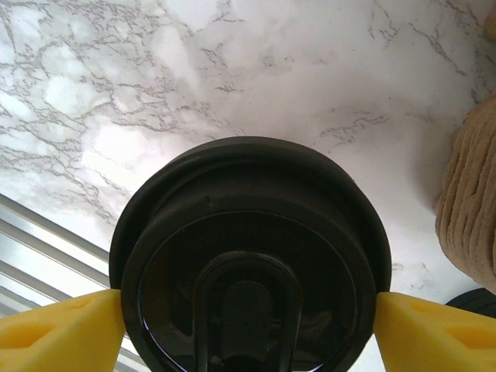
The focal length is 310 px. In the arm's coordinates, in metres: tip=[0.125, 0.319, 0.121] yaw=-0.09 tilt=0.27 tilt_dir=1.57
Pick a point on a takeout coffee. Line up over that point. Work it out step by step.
Takeout coffee: at (248, 263)
Going straight down, the gripper lands at: (249, 304)
Gap right in the image ≈ 0.000 m
Gap up in the image ≈ 0.018 m
Image right, in the arm's axes = (cos(yaw), sin(yaw)) = (cos(-0.09), sin(-0.09)) = (0.996, -0.090)
Image up, in the arm's axes = (-sin(yaw), cos(yaw)) = (0.090, 0.996)
Move = gap right × image right + gap up × image up = 0.000 × (0.996, -0.090) + 0.018 × (0.090, 0.996) = (0.002, 0.018) m
Goal = tip + move = (0.125, 0.319) + (0.002, 0.018) = (0.127, 0.337) m
Length of the move = √(0.002² + 0.018²) = 0.018 m
Already lined up (within 0.02 m)? 0.018 < 0.02, so yes
